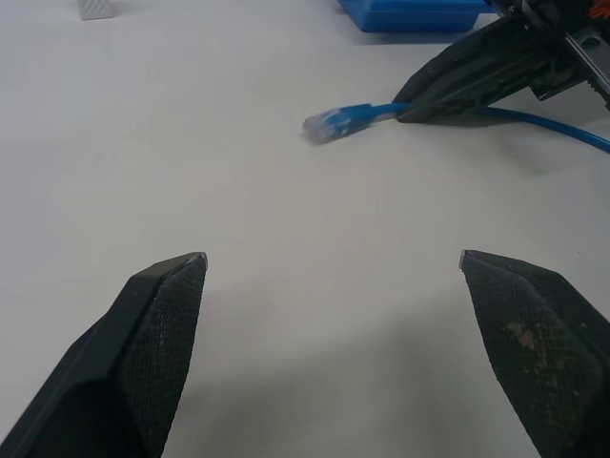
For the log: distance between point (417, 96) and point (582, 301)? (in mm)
164 mm
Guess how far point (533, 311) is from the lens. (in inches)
2.8 in
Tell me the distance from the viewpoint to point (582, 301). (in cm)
6.7 cm
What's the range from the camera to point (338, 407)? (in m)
0.111 m
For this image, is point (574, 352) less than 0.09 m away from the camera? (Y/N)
Y
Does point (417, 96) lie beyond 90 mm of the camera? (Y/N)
Y
